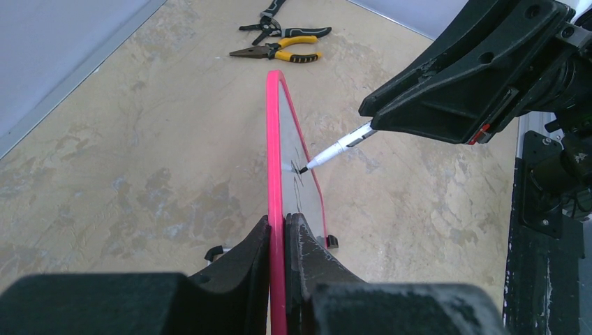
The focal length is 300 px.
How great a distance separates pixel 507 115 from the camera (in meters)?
0.212

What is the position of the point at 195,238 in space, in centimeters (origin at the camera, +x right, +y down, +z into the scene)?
(-13.6, 8.8, 38.8)

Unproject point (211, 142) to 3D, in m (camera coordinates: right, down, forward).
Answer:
(-0.133, -0.042, 0.448)

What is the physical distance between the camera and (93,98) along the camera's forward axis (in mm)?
442

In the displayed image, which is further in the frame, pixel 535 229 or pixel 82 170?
pixel 535 229

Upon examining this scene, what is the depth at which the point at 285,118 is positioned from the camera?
17.1 cm

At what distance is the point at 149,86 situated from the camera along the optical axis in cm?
46.7

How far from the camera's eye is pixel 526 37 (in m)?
0.175

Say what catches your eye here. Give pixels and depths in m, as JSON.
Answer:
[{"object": "black-handled cutter", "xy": [306, 32], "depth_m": 0.559}]

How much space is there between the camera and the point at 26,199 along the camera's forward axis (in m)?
0.371

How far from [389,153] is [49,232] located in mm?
485

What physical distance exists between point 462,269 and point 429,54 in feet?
1.156

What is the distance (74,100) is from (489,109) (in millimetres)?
520

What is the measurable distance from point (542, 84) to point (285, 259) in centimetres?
20.9

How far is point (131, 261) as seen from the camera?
36.4 cm

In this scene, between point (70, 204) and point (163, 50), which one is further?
point (163, 50)

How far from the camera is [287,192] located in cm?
15.0

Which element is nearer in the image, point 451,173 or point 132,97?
point 132,97
